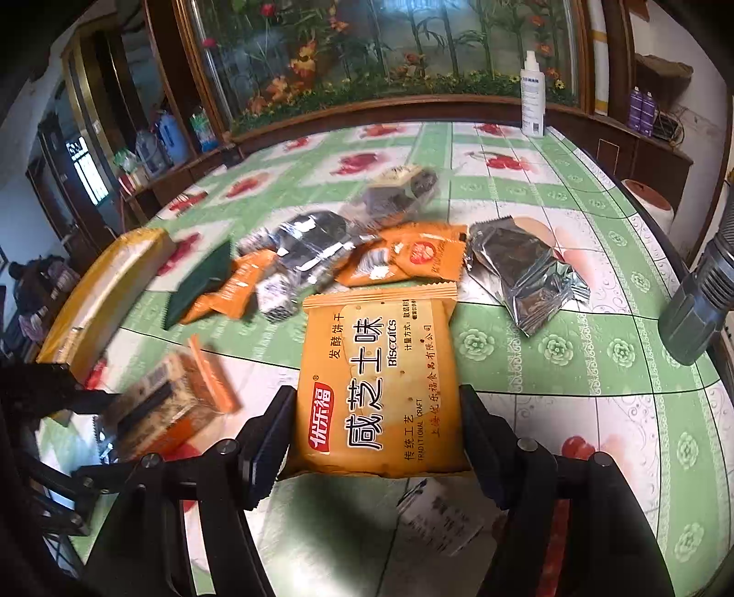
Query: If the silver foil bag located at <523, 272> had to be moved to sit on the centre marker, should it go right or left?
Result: Left
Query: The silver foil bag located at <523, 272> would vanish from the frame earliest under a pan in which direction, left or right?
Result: Left
